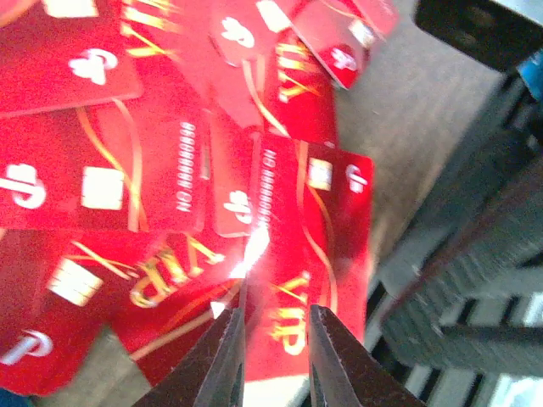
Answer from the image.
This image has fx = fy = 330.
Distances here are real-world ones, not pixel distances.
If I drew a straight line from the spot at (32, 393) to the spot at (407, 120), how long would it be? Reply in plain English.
My estimate is 16.7 cm.

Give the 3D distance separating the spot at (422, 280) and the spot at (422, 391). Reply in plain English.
That's roughly 9.0 cm.

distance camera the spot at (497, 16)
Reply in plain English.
9.8 cm, roughly.

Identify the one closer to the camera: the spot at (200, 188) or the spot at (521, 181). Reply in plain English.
The spot at (521, 181) is the nearer one.

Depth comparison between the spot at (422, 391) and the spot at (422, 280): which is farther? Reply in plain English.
The spot at (422, 391), by depth.

